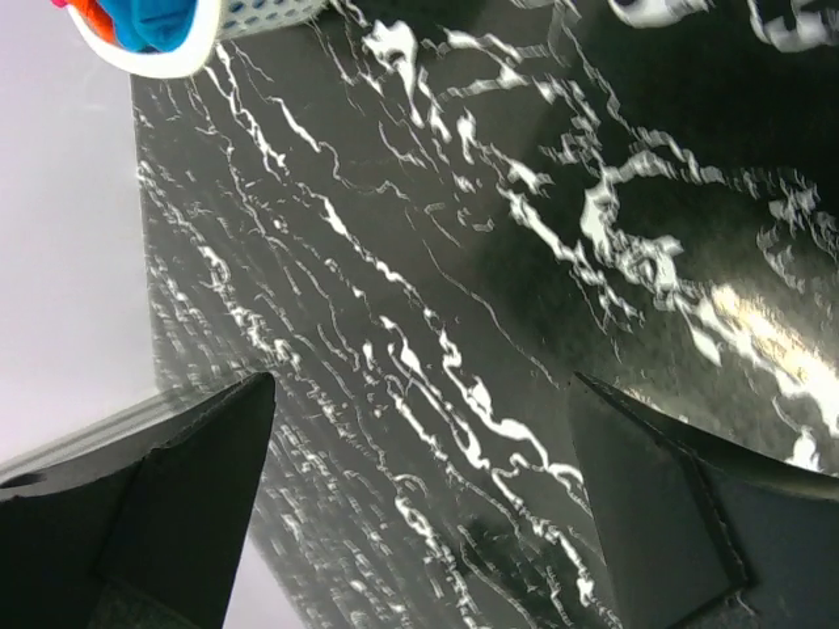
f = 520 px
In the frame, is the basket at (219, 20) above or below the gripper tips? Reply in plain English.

The basket at (219, 20) appears above the gripper tips in the frame.

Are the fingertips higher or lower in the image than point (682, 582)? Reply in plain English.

The fingertips are higher in the image.

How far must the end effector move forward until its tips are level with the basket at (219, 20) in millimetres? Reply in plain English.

Only counting the approach direction, the basket is forward of the fingertip plane by 158 millimetres.

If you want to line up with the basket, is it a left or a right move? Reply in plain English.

Relative to the gripper, the basket is on the left.

